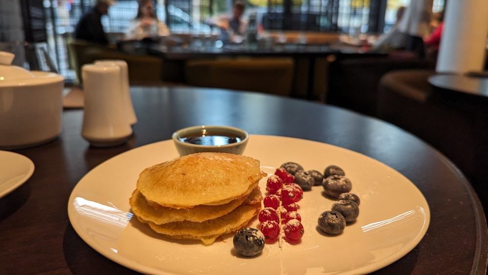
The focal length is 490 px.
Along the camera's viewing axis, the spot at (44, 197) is 40.3 cm out.
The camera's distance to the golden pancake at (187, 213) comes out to 34.7 cm.
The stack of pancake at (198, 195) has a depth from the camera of 35.2 cm.
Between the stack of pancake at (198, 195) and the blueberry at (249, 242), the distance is 5.3 cm.
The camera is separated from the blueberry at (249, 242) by 32.3 cm.
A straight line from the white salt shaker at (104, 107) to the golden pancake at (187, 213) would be 20.8 cm long.
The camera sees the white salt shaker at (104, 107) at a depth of 50.6 cm.
